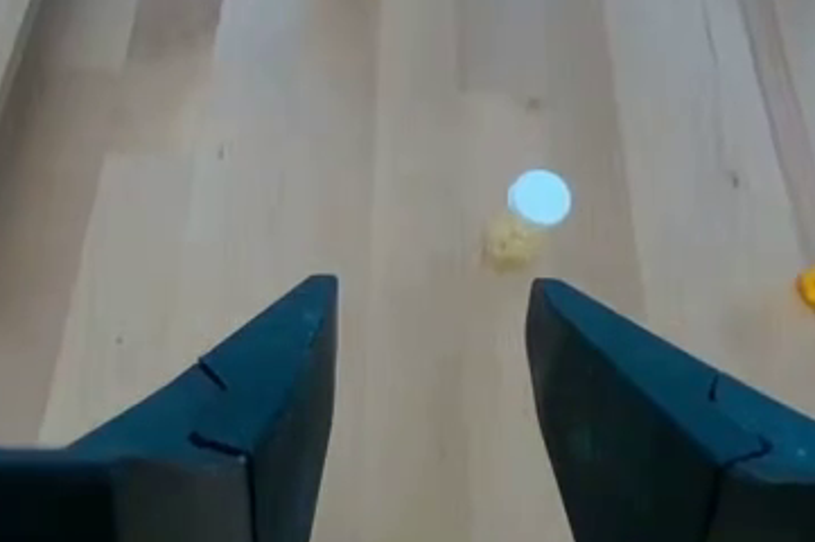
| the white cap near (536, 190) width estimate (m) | 0.026 |
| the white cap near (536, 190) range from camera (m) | 0.331 |
